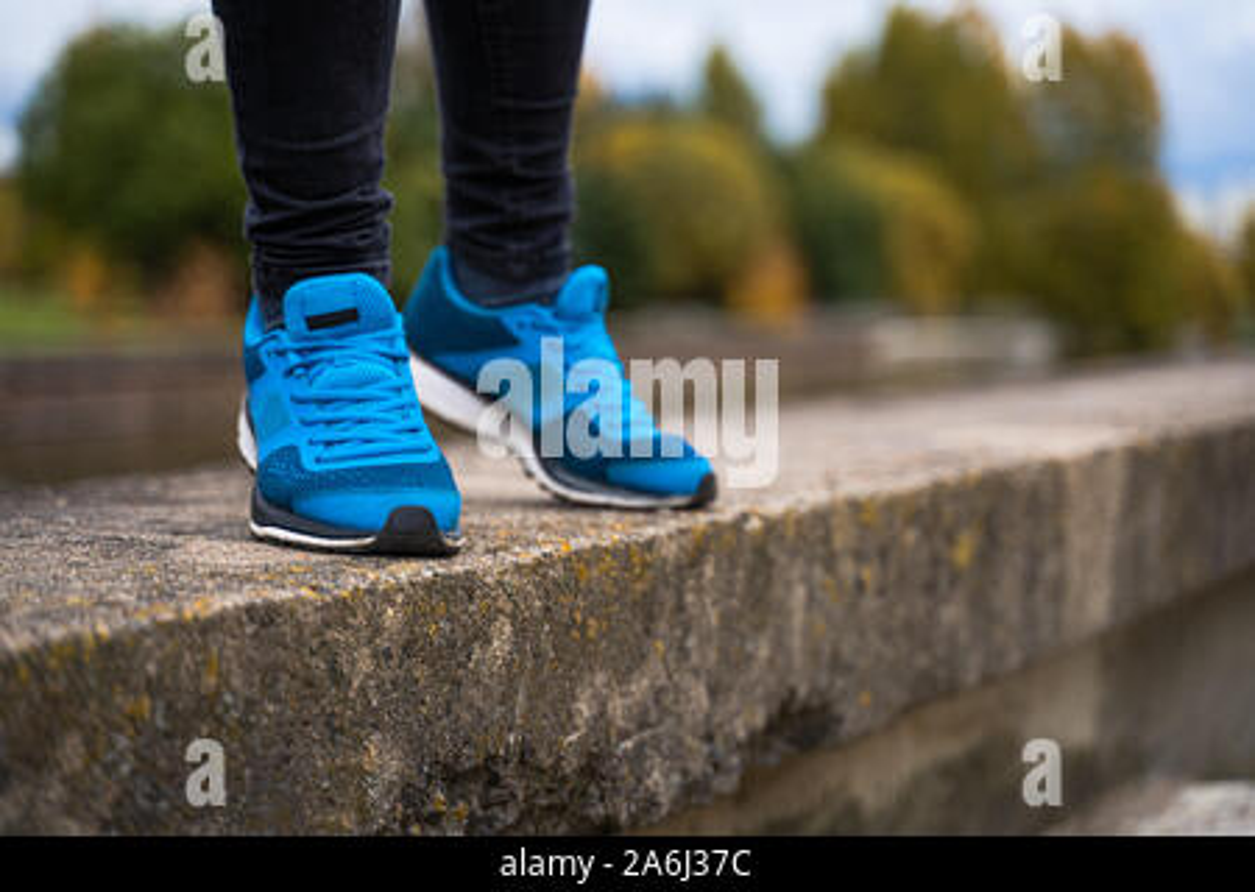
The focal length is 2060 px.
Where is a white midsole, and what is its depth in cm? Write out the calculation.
Location: (514, 439)
Endpoints: (411, 372), (684, 505)
Size in the image = √((684 − 411)² + (505 − 372)²) = 304 px
Physical size ≈ 17.4 cm
Depth = focal length × physical size ÷ size in the image = 2060 × 17.4 ÷ 304 = 117.9 cm
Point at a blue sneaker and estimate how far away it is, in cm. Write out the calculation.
Location: (550, 419)
Endpoints: (414, 291), (706, 503)
Size in the image = √((706 − 414)² + (503 − 291)²) = 361 px
Physical size ≈ 20.1 cm
Depth = focal length × physical size ÷ size in the image = 2060 × 20.1 ÷ 361 = 114.7 cm
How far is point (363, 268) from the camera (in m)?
1.022
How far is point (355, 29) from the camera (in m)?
0.971
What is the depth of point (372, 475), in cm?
97.7
